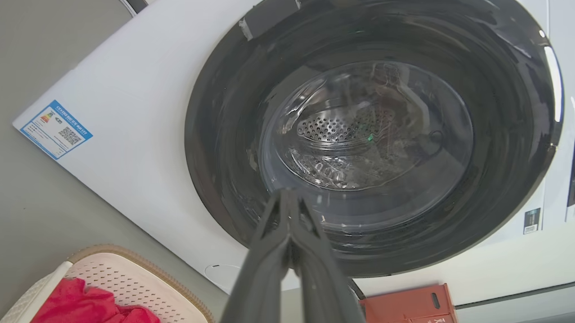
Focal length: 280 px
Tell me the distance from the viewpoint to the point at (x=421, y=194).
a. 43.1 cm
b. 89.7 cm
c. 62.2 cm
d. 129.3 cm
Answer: a. 43.1 cm
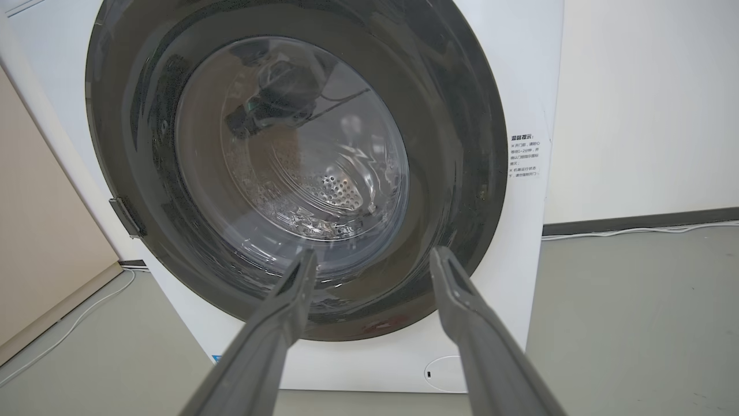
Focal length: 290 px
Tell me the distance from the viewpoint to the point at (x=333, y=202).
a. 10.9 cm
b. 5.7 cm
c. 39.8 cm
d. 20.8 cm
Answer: c. 39.8 cm
